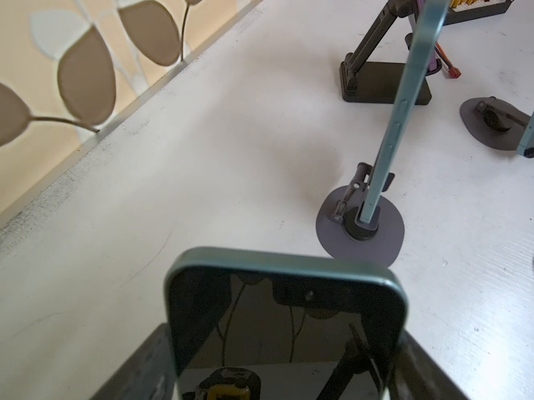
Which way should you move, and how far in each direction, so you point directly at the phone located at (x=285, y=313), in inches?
Right by 0.1 inches, up by 0.9 inches

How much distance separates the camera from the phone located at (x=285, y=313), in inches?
3.1 inches

